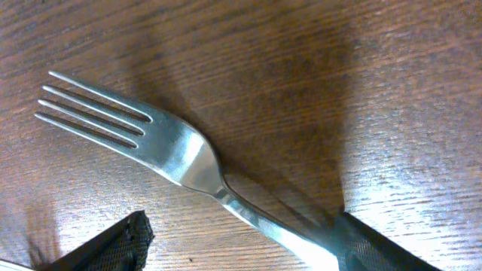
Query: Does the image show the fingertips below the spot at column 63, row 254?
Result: No.
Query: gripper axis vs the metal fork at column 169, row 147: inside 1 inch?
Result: No.
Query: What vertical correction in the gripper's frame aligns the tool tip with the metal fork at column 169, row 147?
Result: Shift 26 millimeters up.
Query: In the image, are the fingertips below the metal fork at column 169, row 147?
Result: Yes.
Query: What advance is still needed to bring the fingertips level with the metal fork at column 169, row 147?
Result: The metal fork at column 169, row 147 is 14 millimeters ahead.
